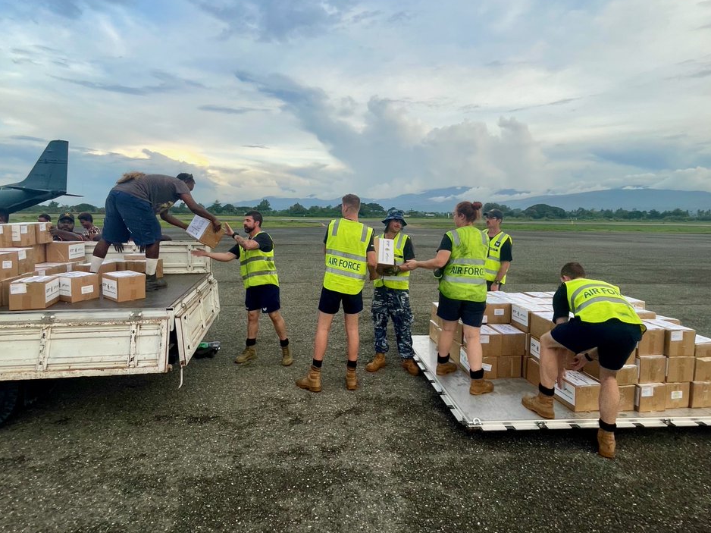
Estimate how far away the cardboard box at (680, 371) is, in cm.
442.6
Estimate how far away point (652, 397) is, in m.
4.367
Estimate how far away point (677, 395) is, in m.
4.441
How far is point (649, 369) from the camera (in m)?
4.398
